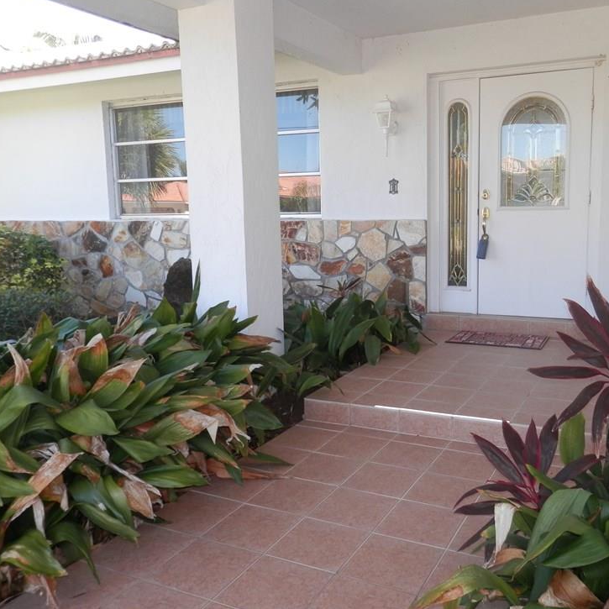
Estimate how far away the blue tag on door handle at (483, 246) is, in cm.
541.9
